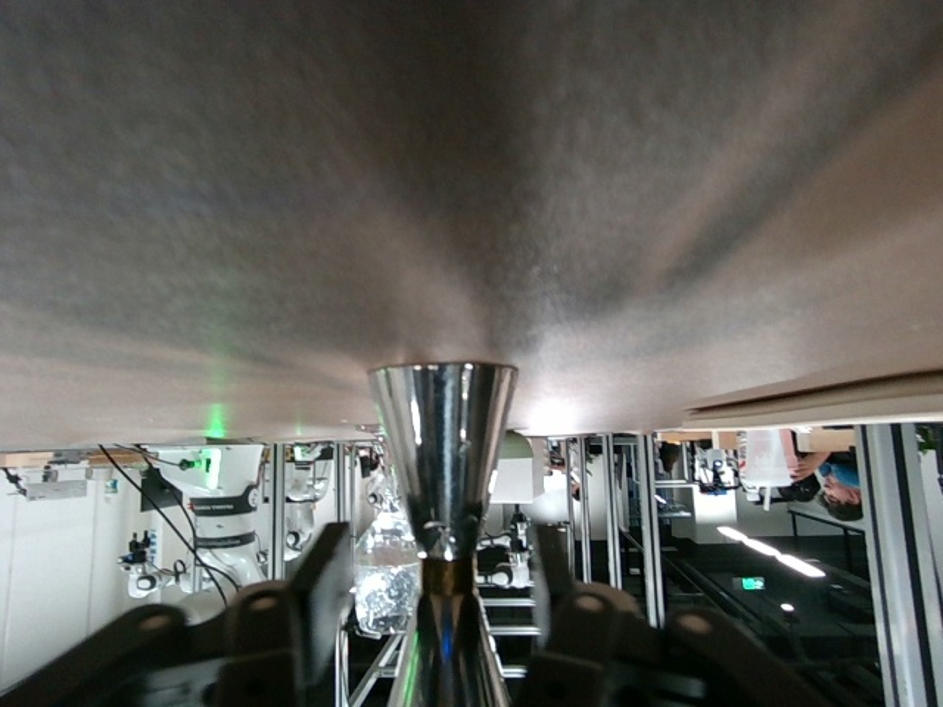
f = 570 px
Operator: how much sideways and how much vertical for the gripper to target the metal jigger
Robot: 0 cm to the right / 5 cm up
